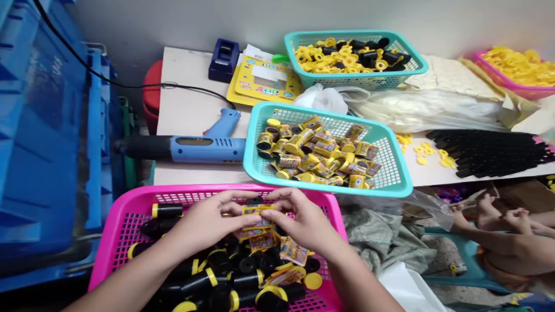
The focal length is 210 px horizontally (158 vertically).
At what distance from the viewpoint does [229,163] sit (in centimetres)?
42.4

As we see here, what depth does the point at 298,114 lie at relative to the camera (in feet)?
1.69

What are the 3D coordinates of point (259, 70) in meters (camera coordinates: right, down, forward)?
(-0.048, -0.311, 0.622)

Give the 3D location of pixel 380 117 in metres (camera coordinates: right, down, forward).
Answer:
(0.297, -0.142, 0.623)

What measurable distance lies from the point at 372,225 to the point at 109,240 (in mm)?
635

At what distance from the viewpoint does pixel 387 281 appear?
1.675 ft

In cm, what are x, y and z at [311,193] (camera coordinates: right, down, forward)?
(6.4, 9.3, 38.2)

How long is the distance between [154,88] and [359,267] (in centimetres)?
64.6

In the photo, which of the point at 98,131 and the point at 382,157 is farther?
the point at 382,157

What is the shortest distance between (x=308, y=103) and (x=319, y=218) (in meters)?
0.39

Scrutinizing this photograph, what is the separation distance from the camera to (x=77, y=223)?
1.099 ft

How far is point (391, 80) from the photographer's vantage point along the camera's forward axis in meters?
0.61

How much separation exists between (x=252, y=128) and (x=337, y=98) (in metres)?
0.27

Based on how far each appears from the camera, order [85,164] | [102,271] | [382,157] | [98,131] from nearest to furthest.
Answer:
[102,271] → [85,164] → [98,131] → [382,157]

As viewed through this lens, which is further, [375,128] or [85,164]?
[375,128]

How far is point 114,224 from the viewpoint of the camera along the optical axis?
0.29m

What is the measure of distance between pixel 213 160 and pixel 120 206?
0.18m

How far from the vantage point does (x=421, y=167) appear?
61.8 cm

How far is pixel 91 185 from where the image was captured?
1.199 ft

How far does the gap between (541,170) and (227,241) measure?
1.15m

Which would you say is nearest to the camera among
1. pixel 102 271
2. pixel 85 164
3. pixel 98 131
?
pixel 102 271

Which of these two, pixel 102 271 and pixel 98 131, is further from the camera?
pixel 98 131

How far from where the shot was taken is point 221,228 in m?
0.24
